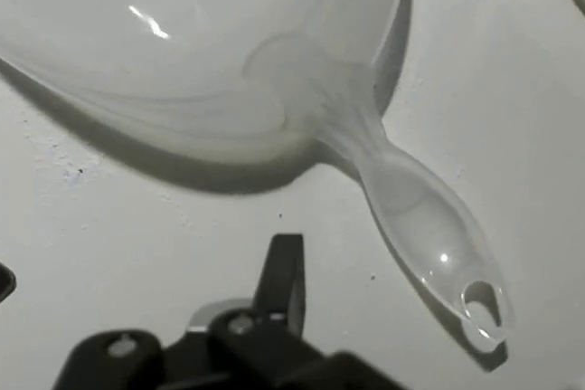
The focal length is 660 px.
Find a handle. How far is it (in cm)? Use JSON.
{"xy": [430, 228], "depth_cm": 29.5}
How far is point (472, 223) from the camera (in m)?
0.295
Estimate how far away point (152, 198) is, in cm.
29.6
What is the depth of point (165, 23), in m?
0.218
